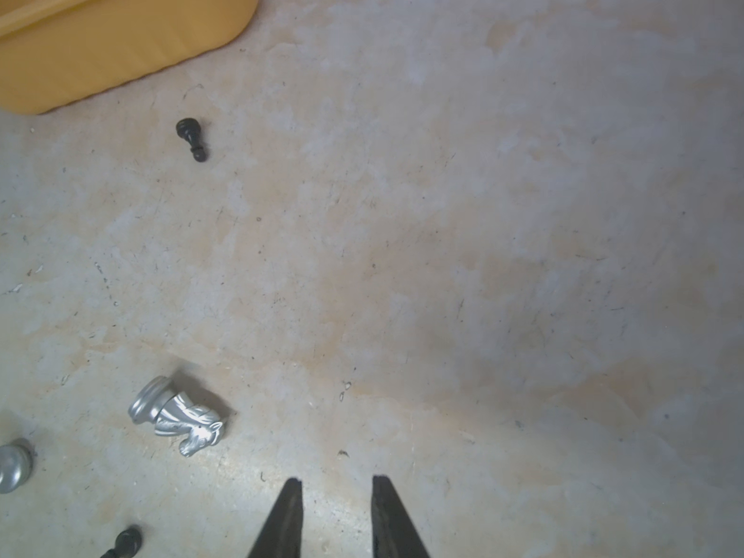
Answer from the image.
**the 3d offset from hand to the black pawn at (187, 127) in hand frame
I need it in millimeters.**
100 mm left, 87 mm up, 168 mm forward

